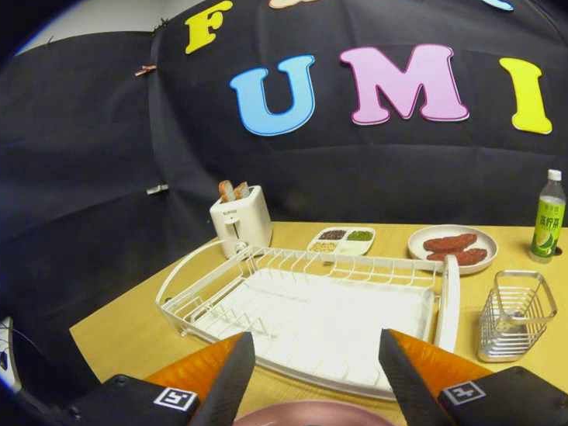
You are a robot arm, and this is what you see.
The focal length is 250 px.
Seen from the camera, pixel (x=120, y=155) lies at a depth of 87.7 cm.
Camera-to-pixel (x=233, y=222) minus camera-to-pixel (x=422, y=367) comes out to 52.2 cm.
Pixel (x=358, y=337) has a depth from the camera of 29.4 cm.
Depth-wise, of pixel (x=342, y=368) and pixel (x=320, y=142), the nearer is pixel (x=342, y=368).
